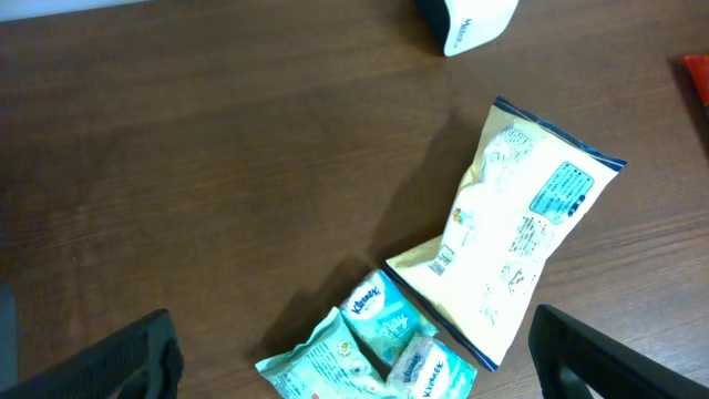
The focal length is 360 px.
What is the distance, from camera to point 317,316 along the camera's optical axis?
329 millimetres

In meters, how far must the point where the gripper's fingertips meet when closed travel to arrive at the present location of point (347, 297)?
0.22

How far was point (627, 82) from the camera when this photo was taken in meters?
0.43

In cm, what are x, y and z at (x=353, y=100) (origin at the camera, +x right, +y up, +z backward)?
(-0.2, 10.9, -39.2)

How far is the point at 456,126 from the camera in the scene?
0.40 metres

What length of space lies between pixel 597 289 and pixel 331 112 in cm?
32.8

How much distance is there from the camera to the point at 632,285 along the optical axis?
364 mm

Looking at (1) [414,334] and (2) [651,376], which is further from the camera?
(1) [414,334]

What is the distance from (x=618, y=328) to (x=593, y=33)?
0.35 meters

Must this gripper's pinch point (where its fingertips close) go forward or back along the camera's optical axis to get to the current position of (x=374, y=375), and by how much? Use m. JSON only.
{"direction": "forward", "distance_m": 0.197}

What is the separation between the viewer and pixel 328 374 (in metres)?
0.29

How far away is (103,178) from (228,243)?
0.14 metres

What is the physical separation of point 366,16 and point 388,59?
0.208 feet

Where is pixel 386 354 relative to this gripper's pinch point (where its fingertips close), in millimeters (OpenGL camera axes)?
(26, -94, -203)

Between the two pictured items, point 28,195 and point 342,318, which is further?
point 28,195

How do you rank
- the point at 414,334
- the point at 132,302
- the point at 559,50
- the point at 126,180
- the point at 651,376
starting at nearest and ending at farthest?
1. the point at 651,376
2. the point at 414,334
3. the point at 132,302
4. the point at 126,180
5. the point at 559,50

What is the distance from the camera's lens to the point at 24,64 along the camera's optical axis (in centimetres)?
37.0

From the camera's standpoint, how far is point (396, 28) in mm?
422

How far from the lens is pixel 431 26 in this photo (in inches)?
16.48

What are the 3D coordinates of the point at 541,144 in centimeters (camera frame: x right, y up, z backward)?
(16.8, 5.1, -32.5)

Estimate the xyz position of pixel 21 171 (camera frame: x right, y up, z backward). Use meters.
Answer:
(-0.320, 0.028, -0.341)

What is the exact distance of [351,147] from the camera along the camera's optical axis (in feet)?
1.24

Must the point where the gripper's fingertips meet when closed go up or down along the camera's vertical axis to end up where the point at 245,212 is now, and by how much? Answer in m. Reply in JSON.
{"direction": "up", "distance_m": 0.023}

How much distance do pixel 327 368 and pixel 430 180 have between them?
0.673 feet

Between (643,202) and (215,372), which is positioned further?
(643,202)

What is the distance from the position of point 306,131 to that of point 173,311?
21.3cm

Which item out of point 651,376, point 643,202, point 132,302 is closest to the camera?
point 651,376
